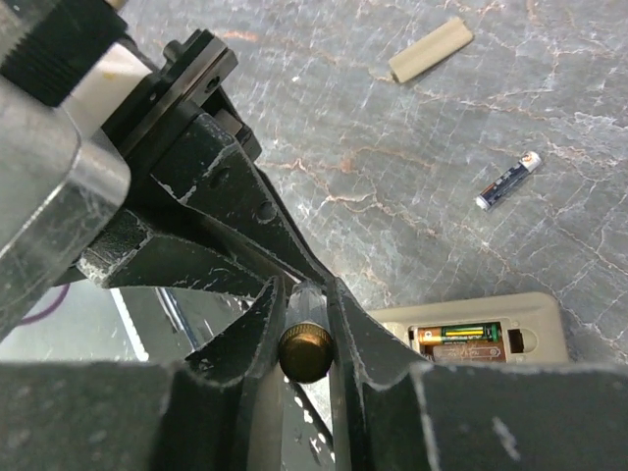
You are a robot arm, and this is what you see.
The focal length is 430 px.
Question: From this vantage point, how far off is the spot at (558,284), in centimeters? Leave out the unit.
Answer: 22.8

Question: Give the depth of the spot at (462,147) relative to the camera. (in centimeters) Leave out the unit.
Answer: 27.5

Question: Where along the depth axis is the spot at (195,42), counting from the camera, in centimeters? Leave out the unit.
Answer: 11.3

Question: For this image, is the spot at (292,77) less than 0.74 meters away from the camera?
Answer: yes

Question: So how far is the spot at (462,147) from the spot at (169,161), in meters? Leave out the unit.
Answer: 0.217

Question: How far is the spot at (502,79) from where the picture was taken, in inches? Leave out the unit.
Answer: 10.6

